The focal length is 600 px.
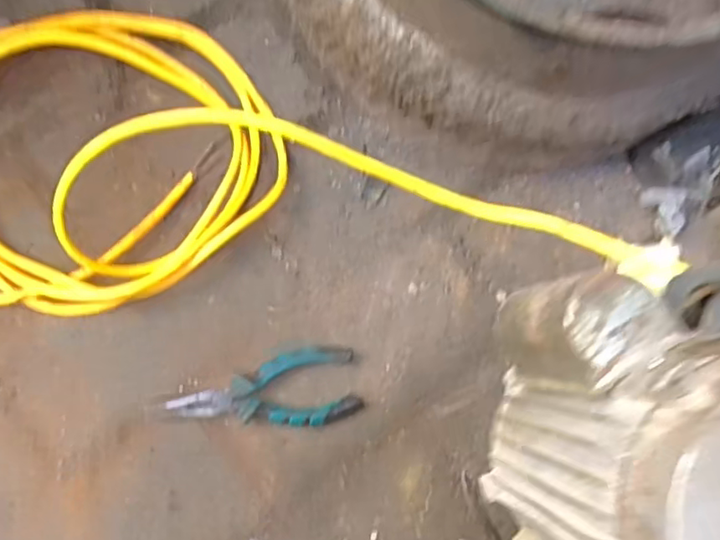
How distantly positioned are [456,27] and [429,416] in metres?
0.289

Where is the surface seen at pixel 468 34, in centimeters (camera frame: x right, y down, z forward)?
(6.9, -15.5, 41.4)

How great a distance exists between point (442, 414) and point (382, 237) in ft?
0.500

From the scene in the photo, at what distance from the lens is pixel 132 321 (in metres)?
0.461

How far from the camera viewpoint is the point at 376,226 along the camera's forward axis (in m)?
0.504

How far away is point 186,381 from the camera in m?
0.462

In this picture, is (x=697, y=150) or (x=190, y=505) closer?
(x=190, y=505)

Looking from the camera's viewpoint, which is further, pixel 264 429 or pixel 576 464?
pixel 264 429

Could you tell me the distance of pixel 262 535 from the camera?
17.97 inches

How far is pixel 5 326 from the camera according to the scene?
44.3 centimetres

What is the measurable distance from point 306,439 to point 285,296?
0.115 metres

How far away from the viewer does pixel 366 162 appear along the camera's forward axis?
0.403 m

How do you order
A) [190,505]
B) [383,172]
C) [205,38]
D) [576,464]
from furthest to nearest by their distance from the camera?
[205,38] → [190,505] → [383,172] → [576,464]

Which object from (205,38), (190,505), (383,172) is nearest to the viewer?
(383,172)

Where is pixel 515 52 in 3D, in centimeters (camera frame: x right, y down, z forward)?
(9.9, -14.1, 41.2)

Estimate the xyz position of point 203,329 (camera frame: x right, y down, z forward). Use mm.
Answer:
(-127, 48, 472)

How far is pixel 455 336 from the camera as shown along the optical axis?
0.502 metres

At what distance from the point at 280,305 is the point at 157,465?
0.519ft

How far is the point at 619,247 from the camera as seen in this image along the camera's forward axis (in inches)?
16.29

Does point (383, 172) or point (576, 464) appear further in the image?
point (383, 172)

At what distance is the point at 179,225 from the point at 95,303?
0.096m

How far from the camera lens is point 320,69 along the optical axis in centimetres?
51.3

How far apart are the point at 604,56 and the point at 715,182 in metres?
0.236
